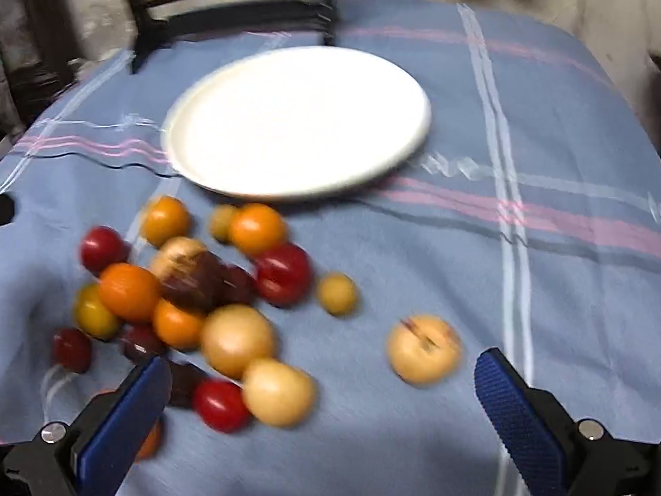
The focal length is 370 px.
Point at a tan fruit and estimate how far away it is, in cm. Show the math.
Position in the image: (425, 349)
Endpoints: (392, 367), (454, 330)
Span in pixels = sqrt((454 - 392)^2 + (367 - 330)^2) = 72 px
Actual span: about 4.1 cm
Distance from the camera = focal length * actual span / span in pixels = 370 * 4.1 / 72 = 21.1 cm
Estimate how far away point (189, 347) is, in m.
0.220
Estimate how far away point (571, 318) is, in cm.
21.0
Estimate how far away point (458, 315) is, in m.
0.224
